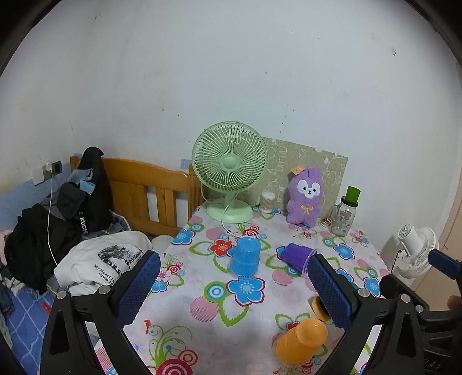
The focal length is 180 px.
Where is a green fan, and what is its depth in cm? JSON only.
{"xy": [230, 154], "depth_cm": 46.7}
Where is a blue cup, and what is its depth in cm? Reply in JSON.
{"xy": [244, 262], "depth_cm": 36.7}
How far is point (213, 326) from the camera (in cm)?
25.9
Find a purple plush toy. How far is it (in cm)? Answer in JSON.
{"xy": [305, 188], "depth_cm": 61.1}
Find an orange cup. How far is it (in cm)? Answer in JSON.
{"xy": [297, 345], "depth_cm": 17.5}
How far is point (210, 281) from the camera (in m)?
0.361
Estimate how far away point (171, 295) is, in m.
0.309
